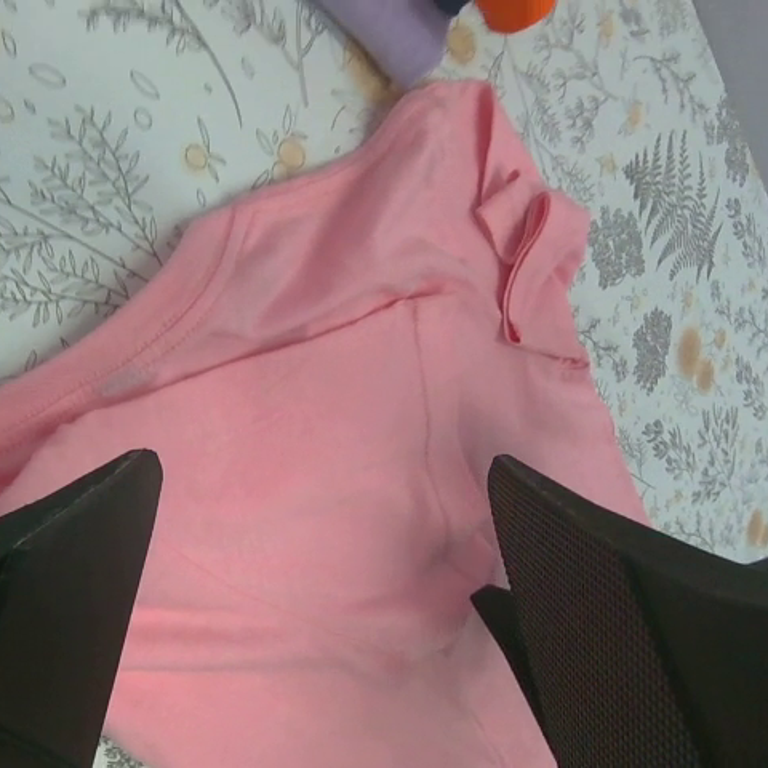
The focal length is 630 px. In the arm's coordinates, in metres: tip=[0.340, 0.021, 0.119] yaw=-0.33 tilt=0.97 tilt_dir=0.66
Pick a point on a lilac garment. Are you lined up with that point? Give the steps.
Lilac garment: at (404, 32)
Going straight down, the gripper lands at: (151, 415)
Gap right in the image ≈ 0.102 m
Gap up in the image ≈ 0.151 m
Image right, in the arm's axes = (cos(yaw), sin(yaw)) = (cos(-0.33), sin(-0.33)) = (0.946, -0.324)
Image up, in the arm's axes = (-sin(yaw), cos(yaw)) = (0.324, 0.946)
Move = gap right * image right + gap up * image up = 0.102 * (0.946, -0.324) + 0.151 * (0.324, 0.946) = (0.145, 0.110) m
New position = tip + move = (0.340, 0.021) + (0.145, 0.110) = (0.485, 0.131) m
Length of the move = sqrt(0.145^2 + 0.110^2) = 0.182 m
Lined up (within 0.02 m)? 0.182 >= 0.02, so no
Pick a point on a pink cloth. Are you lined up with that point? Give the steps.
Pink cloth: at (354, 335)
Going straight down, the gripper lands at: (151, 415)
Gap right in the image ≈ 0.087 m
Gap up in the image ≈ 0.028 m
Image right, in the arm's axes = (cos(yaw), sin(yaw)) = (cos(-0.33), sin(-0.33)) = (0.946, -0.324)
Image up, in the arm's axes = (-sin(yaw), cos(yaw)) = (0.324, 0.946)
Move = gap right * image right + gap up * image up = 0.087 * (0.946, -0.324) + 0.028 * (0.324, 0.946) = (0.091, -0.002) m
New position = tip + move = (0.340, 0.021) + (0.091, -0.002) = (0.431, 0.019) m
Length of the move = sqrt(0.091^2 + (-0.002)^2) = 0.091 m
Lined up (within 0.02 m)? 0.091 >= 0.02, so no
